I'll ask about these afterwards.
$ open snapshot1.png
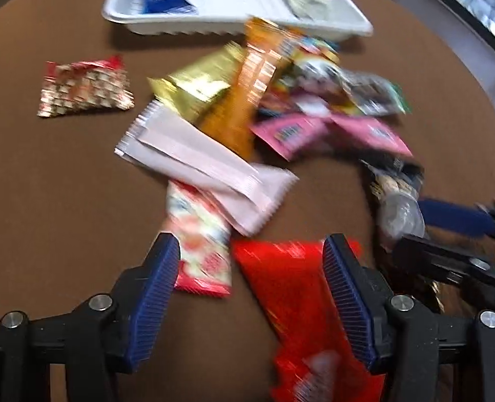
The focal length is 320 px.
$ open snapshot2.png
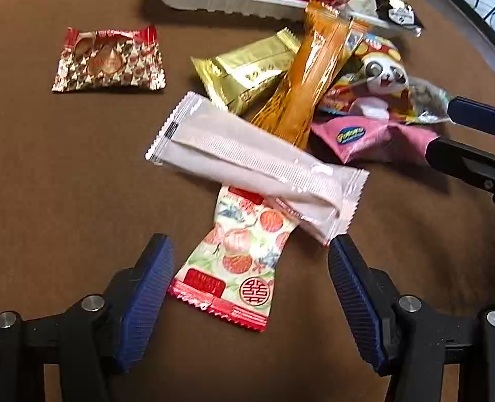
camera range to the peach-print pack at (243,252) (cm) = 13.2
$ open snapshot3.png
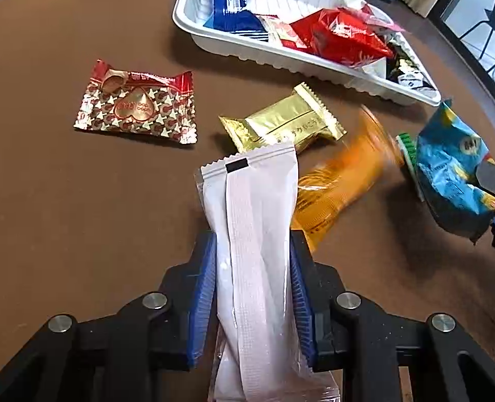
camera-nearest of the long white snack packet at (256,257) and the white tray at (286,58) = long white snack packet
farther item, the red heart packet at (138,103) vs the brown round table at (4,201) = red heart packet
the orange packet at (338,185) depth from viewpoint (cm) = 17.4
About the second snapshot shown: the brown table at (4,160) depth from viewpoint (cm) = 13.9
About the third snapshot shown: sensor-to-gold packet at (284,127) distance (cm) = 18.5
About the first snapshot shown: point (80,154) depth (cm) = 19.3
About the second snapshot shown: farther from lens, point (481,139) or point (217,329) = point (481,139)
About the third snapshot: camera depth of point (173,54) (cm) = 22.1
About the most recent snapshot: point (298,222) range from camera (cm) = 16.6
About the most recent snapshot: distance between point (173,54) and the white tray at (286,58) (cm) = 9.1
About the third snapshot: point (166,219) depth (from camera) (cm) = 15.7
